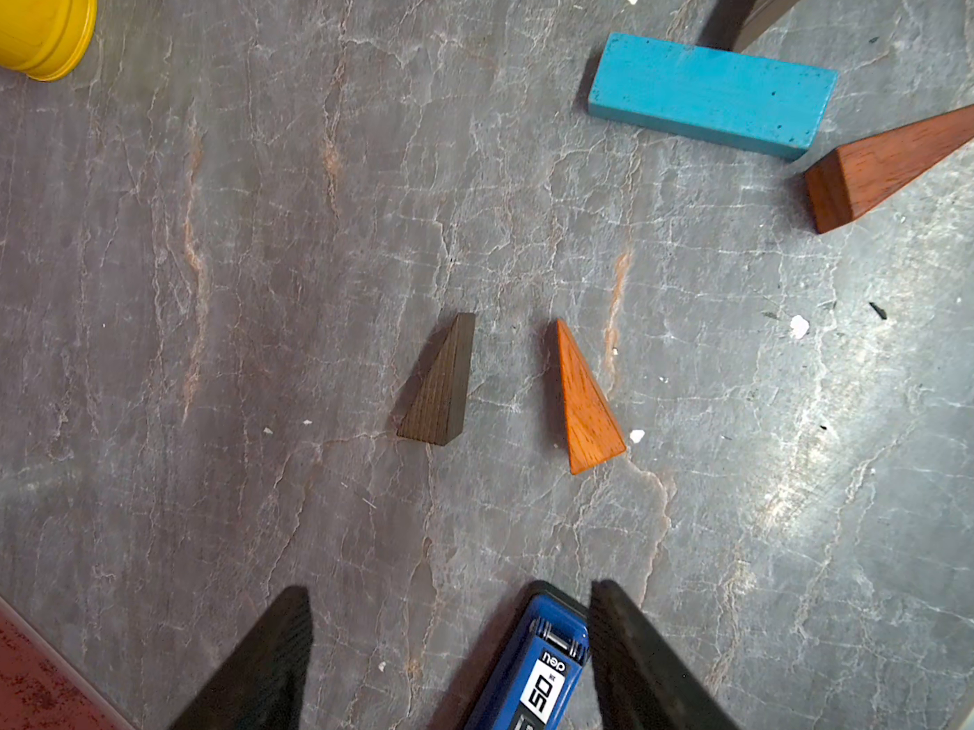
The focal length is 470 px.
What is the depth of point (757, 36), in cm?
19.6
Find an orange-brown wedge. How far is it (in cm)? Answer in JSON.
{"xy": [586, 403], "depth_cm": 20.0}
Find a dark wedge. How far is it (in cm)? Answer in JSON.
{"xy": [441, 389], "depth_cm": 22.1}
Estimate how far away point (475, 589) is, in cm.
24.9
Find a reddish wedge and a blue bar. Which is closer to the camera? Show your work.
Reddish wedge: pixel (915, 152), depth ≈ 16.2 cm
Blue bar: pixel (712, 97), depth ≈ 19.4 cm
Compare the depths: 16.2 < 19.4
Closer to the camera: reddish wedge
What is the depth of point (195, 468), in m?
0.307
